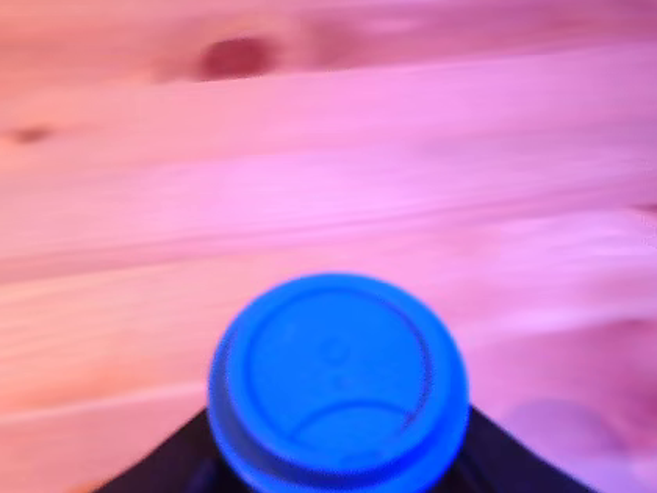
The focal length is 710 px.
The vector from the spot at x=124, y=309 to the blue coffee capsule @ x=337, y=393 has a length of 0.153 m.
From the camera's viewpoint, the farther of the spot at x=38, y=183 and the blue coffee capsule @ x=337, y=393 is the spot at x=38, y=183.
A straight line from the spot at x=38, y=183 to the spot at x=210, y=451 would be 0.179 m long.
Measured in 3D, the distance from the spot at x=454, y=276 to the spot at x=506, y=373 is 0.037 m.
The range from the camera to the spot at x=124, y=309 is 0.223 m.
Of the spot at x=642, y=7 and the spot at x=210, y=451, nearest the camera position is the spot at x=210, y=451.
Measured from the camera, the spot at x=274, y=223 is 0.249 m away.
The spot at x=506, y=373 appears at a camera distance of 0.226 m.
